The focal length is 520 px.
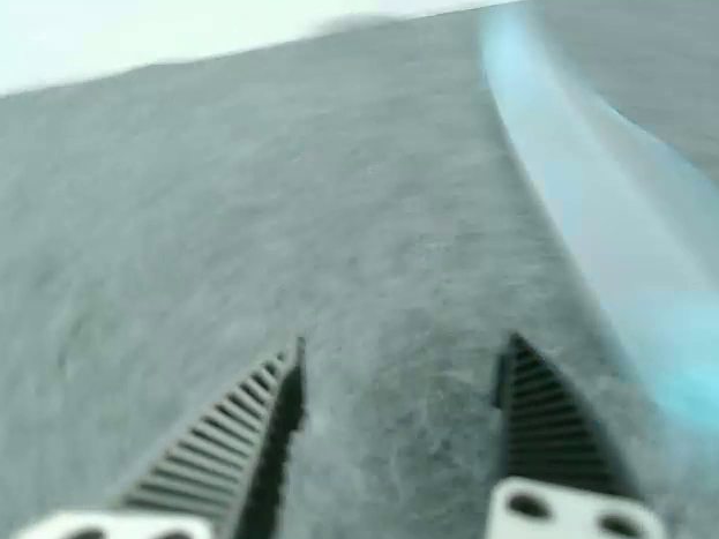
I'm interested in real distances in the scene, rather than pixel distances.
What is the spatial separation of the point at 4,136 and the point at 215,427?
0.329 m

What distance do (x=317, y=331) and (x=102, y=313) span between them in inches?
4.28

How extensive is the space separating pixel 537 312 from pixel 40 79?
0.367m

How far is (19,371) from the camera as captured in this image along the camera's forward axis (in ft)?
0.802

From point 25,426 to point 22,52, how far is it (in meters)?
0.277

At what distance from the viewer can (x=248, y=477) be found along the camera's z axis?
0.084 metres

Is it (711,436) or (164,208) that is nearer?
(711,436)

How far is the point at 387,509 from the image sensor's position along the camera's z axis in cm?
20.0

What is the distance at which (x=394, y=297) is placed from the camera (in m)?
0.247

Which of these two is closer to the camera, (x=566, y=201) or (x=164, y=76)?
(x=566, y=201)

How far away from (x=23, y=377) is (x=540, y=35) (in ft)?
1.135

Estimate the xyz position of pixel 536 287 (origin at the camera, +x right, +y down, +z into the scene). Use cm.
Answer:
(8.2, 0.9, 24.2)

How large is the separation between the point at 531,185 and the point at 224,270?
16.5cm

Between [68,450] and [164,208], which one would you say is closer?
[68,450]

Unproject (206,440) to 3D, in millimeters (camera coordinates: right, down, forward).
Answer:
(-27, 30, 92)

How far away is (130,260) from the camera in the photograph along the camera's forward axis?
0.894ft

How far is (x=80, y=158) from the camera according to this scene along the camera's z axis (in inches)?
12.44

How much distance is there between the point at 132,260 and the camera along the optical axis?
0.272 metres

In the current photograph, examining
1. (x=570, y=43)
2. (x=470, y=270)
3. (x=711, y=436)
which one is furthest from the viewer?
(x=570, y=43)

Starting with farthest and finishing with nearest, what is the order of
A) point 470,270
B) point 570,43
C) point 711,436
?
1. point 570,43
2. point 470,270
3. point 711,436

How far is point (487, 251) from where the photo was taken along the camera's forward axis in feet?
0.838

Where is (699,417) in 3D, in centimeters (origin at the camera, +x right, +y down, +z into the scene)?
(13.5, 5.8, 20.6)

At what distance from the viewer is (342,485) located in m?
0.206
